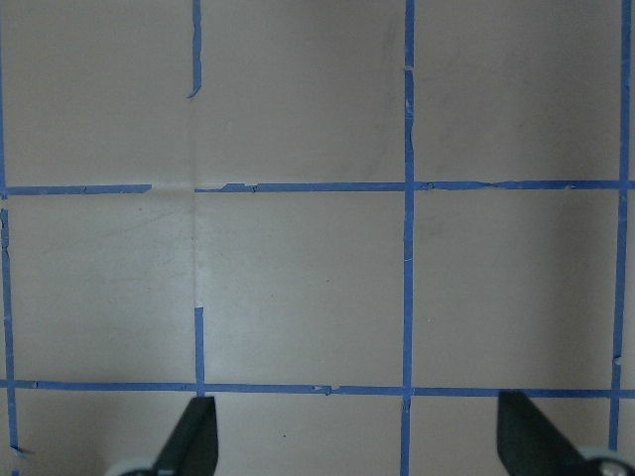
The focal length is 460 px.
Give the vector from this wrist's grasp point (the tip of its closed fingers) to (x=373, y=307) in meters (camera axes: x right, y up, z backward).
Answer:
(0.051, -0.024, -0.379)

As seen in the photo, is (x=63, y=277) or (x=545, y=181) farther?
(x=63, y=277)

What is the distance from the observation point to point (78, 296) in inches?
21.97

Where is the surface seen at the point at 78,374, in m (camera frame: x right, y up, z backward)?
(-0.294, -0.167, -0.564)

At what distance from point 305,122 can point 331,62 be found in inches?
2.89

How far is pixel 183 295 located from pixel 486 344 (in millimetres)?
361

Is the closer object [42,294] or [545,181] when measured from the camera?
[545,181]

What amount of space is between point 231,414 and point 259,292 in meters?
0.152

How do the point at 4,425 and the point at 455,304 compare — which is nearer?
the point at 455,304

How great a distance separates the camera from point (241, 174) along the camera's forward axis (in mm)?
539

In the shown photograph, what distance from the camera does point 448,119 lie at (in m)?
0.522

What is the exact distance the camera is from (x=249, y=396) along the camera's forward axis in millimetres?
553

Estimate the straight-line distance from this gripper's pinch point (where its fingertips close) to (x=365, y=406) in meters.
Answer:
0.412

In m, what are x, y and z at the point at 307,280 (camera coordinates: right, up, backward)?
(-0.015, -0.049, -0.541)

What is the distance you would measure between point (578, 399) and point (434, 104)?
378mm

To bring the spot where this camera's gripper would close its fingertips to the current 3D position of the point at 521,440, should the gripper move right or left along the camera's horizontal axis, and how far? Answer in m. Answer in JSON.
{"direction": "right", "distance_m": 0.044}

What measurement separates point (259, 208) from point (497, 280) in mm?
286

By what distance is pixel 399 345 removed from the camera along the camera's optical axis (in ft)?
1.769

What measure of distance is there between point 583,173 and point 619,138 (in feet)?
0.178

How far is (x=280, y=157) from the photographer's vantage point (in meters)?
0.535

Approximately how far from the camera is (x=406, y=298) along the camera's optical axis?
0.536m

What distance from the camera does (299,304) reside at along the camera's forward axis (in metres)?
0.543

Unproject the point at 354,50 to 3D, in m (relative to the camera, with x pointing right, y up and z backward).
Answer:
(0.040, 0.213, -0.523)

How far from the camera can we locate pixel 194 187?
0.543 metres

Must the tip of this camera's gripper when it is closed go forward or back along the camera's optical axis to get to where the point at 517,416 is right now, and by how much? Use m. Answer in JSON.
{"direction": "back", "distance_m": 0.030}
